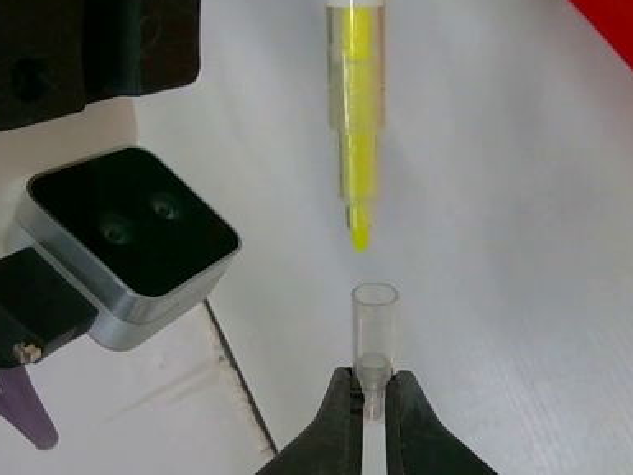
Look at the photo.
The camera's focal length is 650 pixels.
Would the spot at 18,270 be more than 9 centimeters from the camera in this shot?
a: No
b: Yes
b: Yes
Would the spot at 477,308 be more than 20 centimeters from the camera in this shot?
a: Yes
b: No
a: Yes
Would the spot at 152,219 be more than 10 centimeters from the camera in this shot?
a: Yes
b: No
a: Yes
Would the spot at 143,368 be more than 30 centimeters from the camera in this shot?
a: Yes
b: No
a: Yes
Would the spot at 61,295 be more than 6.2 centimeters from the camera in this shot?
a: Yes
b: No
a: Yes
